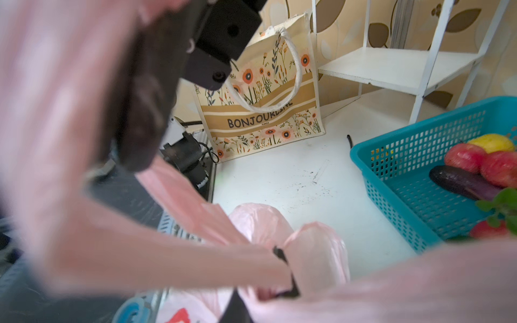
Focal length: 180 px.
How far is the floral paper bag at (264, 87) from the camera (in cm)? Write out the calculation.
True span ≈ 33.5 cm
Opposite edges: (198, 105), (317, 73)
Span in pixels = sqrt((317 - 198)^2 + (105 - 73)^2) = 123 px
Distance = focal length * true span / span in pixels = 180 * 33.5 / 123 = 49.0 cm
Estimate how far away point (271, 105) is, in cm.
49.3
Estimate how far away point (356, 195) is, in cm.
39.0
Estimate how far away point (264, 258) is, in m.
0.083
